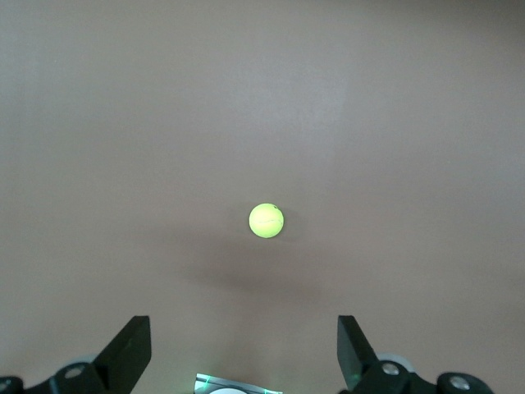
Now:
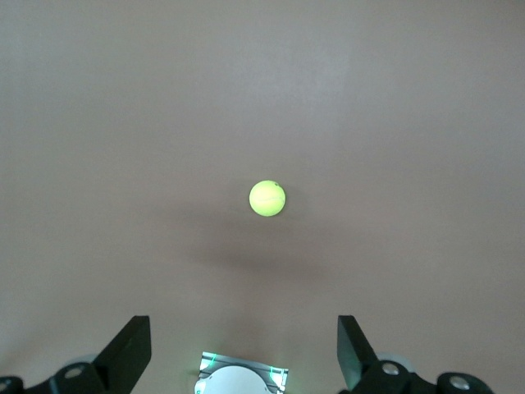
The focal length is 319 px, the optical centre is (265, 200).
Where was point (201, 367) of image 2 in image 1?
[195, 389]
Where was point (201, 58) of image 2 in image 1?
[207, 86]
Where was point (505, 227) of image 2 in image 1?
[493, 253]
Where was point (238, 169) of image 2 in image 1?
[238, 192]
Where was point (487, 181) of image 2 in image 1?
[475, 209]
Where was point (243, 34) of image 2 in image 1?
[247, 66]
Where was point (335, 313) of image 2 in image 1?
[331, 333]
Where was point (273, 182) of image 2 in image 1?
[272, 205]
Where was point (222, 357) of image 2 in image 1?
[216, 379]
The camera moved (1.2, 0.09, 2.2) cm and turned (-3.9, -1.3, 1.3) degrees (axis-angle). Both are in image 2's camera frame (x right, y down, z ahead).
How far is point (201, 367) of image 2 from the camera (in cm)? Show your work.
Same point in image 1: (195, 389)
Lens distortion: small
Without the rotation = (195, 389) rotated by (3.9, 1.3, -1.3) degrees = (209, 361)
Parallax in x = 209 - 201 = 8 px, too small to triangulate
Depth ≈ 71.0 cm
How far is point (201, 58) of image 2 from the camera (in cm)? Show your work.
Same point in image 1: (207, 86)
Lens distortion: small
Without the rotation = (207, 86) rotated by (3.9, 1.3, -1.3) degrees = (210, 63)
Parallax in x = 210 - 201 = 9 px, too small to triangulate
Depth ≈ 57.8 cm
